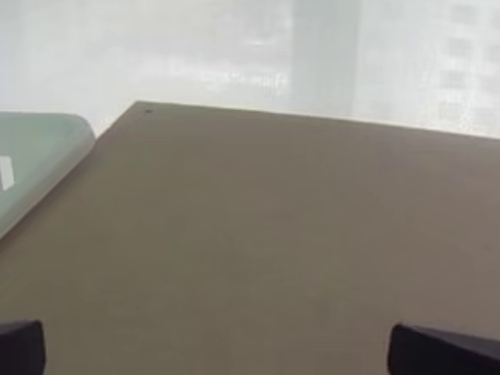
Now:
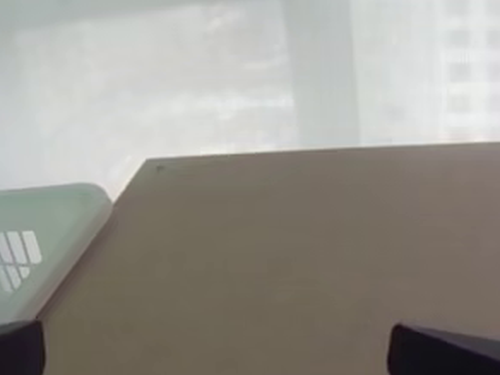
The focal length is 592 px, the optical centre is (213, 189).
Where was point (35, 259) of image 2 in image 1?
[7, 185]
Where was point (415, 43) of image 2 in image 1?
[419, 35]
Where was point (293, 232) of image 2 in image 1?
[273, 195]
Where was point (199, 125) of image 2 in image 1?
[190, 79]
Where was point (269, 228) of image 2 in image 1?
[250, 188]
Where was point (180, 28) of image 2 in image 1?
out of view
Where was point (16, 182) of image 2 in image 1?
out of view
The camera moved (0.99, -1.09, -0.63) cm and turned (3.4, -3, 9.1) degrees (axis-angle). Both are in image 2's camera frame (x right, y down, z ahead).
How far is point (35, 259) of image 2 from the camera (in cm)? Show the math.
Same point in image 1: (7, 185)
Lens distortion: too large to triangulate
Depth by eye ≈ 58.9 cm
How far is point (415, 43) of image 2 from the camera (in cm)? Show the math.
Same point in image 1: (419, 35)
Lens distortion: too large to triangulate
Depth by eye ≈ 67.2 cm
